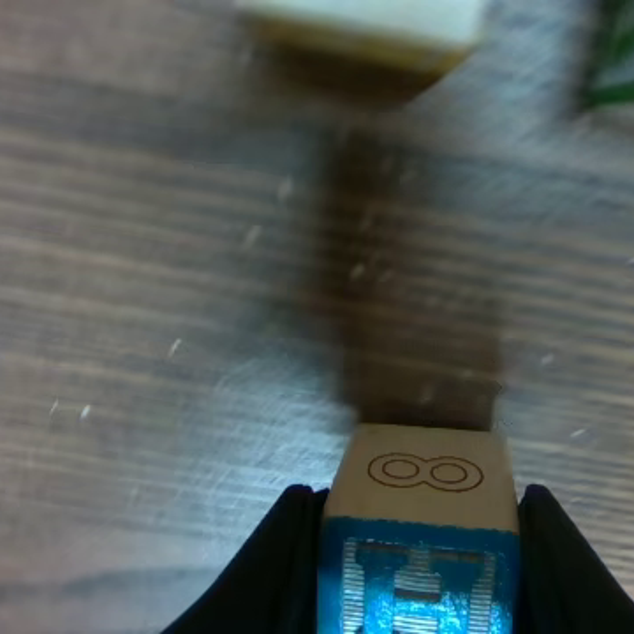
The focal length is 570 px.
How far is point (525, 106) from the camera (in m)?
0.099
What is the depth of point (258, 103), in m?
0.098
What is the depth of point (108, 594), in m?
0.130
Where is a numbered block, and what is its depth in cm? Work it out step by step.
Position in the image: (418, 571)
Opposite edges: (322, 528), (516, 533)
Span in the image = √((516 − 322)² + (533 − 528)²) = 194 px
True span ≈ 2.6 cm
Depth = focal length × true span ÷ span in the image = 570 × 2.6 ÷ 194 = 7.6 cm
